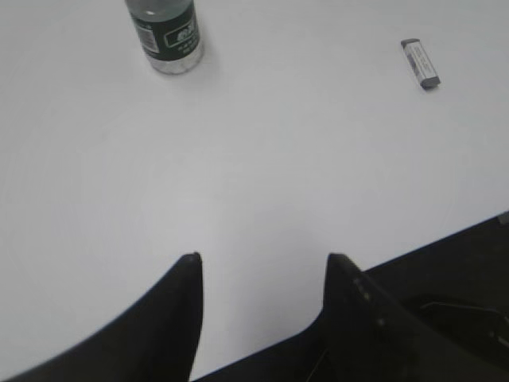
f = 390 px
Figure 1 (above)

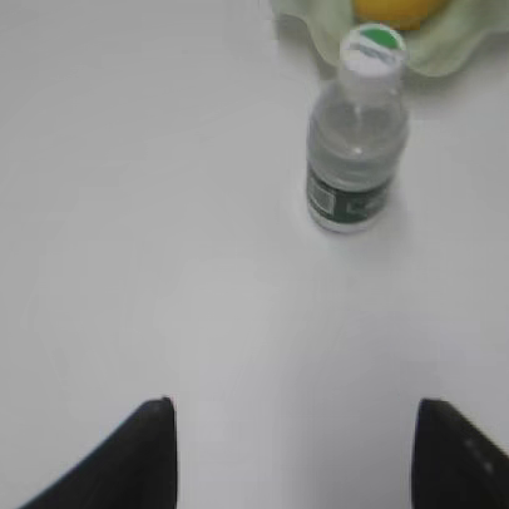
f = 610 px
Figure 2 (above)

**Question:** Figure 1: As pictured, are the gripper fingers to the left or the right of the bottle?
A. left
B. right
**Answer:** B

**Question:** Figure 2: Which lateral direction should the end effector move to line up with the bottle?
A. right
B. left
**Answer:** A

